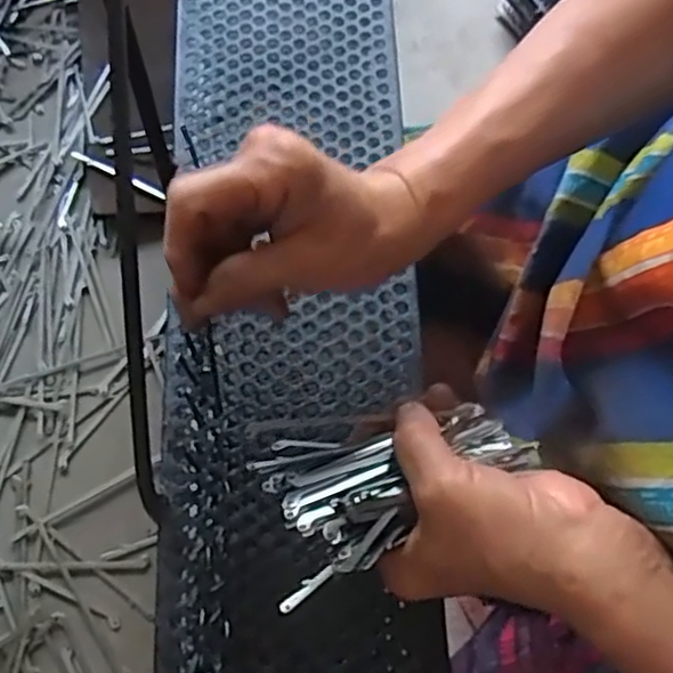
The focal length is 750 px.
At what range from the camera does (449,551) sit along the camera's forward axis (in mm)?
317

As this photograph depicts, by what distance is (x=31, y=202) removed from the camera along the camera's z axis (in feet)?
1.765

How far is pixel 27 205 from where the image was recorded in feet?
1.759

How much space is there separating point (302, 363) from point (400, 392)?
0.186 feet

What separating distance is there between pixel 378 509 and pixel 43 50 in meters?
0.474

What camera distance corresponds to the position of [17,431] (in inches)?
18.87

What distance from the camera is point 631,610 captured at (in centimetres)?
29.6

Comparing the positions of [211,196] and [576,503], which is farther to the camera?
[576,503]

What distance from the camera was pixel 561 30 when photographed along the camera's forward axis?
37.3 cm

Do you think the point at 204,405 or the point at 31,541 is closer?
the point at 204,405

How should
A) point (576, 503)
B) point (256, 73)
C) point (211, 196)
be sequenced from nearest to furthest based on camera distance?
point (211, 196)
point (576, 503)
point (256, 73)

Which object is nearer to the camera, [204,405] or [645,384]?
[645,384]

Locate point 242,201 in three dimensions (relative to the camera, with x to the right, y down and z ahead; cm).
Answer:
(-3.8, -5.3, 29.4)

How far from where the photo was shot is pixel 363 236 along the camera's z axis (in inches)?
12.47

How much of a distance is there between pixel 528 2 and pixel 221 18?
92.5 centimetres

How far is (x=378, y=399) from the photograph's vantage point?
0.411 meters

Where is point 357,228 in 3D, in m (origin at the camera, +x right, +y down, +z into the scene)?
(0.008, -0.045, 0.314)

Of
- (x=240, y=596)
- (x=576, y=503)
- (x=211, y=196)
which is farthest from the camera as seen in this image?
(x=240, y=596)

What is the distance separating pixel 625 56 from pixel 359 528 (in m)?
0.249

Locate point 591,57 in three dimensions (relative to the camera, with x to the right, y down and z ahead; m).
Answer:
(0.118, -0.130, 0.356)

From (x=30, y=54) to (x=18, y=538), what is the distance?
0.378m

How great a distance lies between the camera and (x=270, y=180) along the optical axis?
294 mm

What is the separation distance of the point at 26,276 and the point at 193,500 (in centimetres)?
23.4
